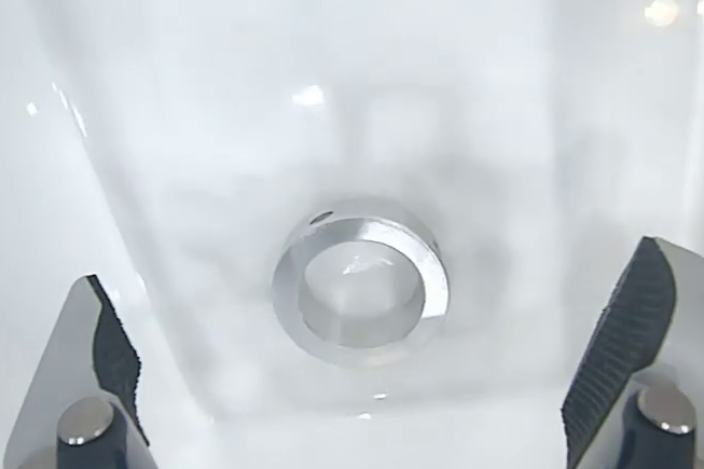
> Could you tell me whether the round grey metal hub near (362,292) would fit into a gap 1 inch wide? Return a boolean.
False
